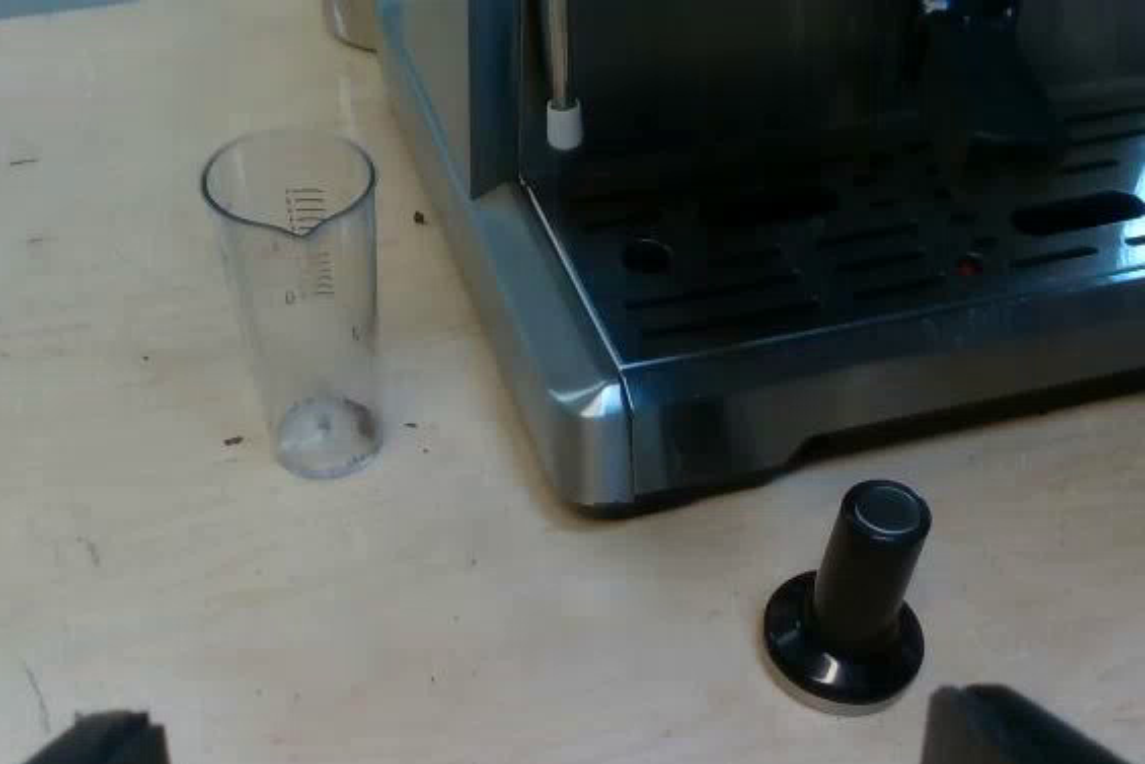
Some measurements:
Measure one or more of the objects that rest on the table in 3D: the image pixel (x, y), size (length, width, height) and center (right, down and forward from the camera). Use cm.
black coffee tamper: [842, 637]; [4.7, 3.8, 6.8]; [8.5, 6.7, 36.7] cm

